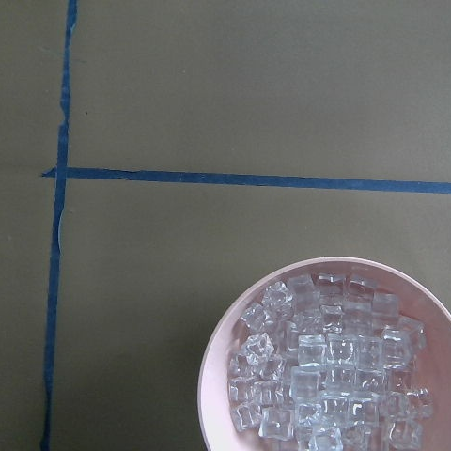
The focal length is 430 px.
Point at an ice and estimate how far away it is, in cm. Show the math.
Location: (277, 420)
Endpoints: (261, 421), (291, 425)
Size in the image = sqrt((291 - 261)**2 + (425 - 421)**2) = 30 px
Physical size ~ 2.5 cm
Depth = focal length * physical size / size in the image = 430 * 2.5 / 30 = 35.8 cm
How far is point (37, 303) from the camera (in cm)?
41.5
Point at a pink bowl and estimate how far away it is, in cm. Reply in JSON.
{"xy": [446, 370], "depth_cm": 34.0}
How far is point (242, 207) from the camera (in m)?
0.41
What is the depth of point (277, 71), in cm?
41.4
